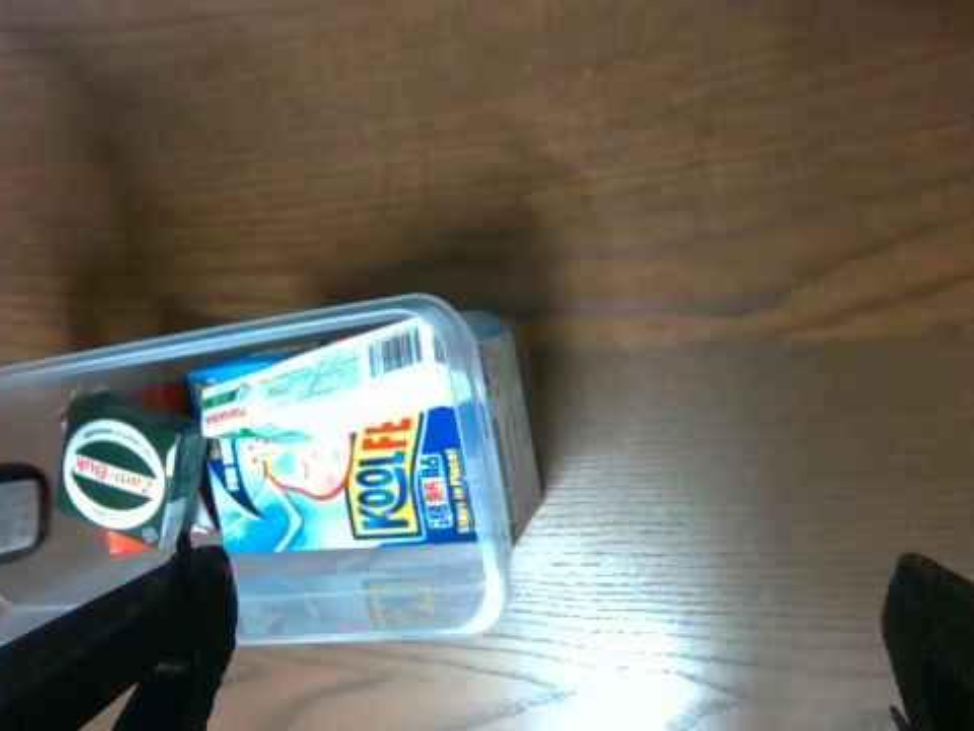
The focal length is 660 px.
What is the distance between the camera and the container?
A. 2999 mm B. 669 mm C. 1416 mm D. 316 mm
Answer: D
How far apart, point to point, are the container at pixel (398, 591) and the dark green Zam-Buk box at pixel (132, 447)?
A. 71 mm B. 102 mm C. 49 mm D. 148 mm
Answer: D
width check, the dark green Zam-Buk box vs 100 mm: is it wider
A. No B. Yes
Answer: A
